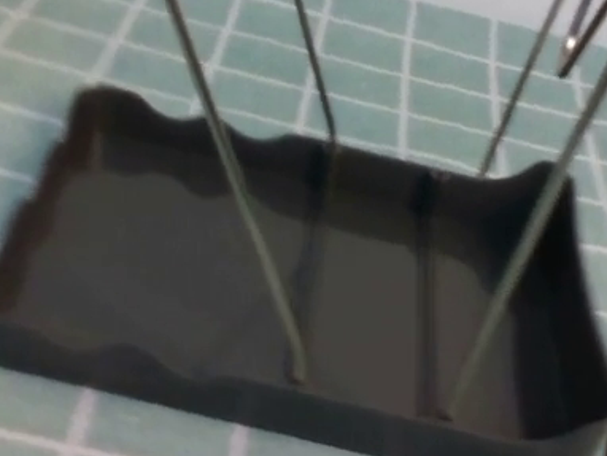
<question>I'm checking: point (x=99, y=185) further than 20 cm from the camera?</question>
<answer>Yes</answer>
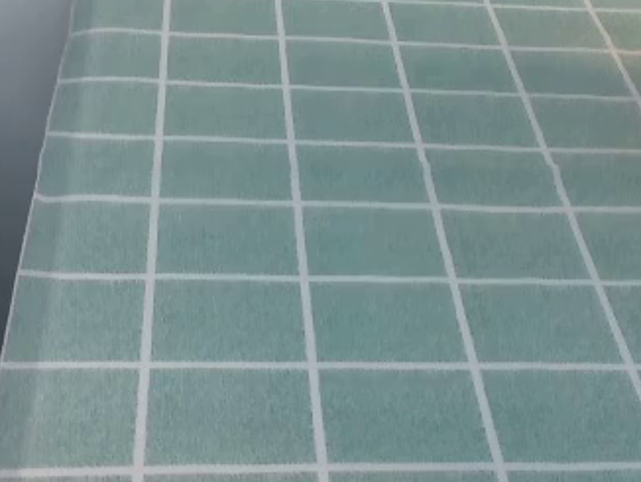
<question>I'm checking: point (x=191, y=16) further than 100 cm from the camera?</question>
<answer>No</answer>
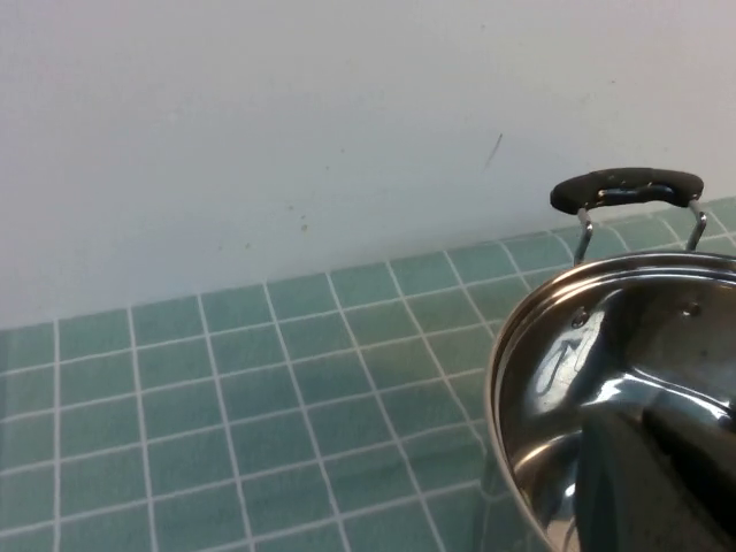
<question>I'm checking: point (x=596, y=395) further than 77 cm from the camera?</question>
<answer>No</answer>
